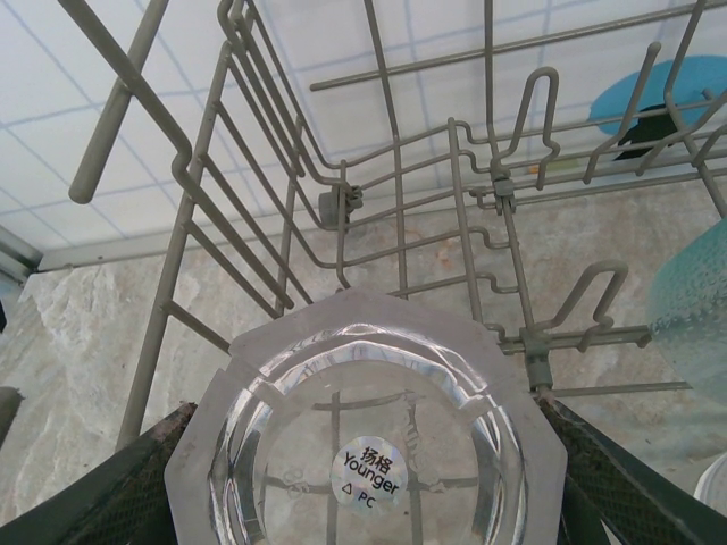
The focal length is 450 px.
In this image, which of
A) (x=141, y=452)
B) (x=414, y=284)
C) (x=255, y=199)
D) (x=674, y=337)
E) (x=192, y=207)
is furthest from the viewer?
(x=255, y=199)

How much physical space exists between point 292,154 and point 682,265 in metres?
0.207

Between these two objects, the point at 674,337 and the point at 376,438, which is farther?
the point at 674,337

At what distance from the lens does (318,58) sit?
0.272m

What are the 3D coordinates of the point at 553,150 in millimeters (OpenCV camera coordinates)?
(135, -88, 313)

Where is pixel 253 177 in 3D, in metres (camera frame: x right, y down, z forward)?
(-0.087, -0.078, 0.358)

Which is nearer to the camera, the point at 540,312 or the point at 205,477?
the point at 205,477

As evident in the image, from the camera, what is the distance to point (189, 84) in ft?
0.942

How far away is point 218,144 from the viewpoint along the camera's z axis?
330 mm

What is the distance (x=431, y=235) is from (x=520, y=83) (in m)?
0.114

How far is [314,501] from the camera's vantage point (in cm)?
8.3

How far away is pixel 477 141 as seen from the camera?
0.309 m

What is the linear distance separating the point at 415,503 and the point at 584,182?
0.947ft

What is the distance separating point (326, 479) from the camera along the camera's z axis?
0.275 feet

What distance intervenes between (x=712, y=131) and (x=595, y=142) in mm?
74

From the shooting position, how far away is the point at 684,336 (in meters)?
0.173

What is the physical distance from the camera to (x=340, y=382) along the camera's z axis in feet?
0.289
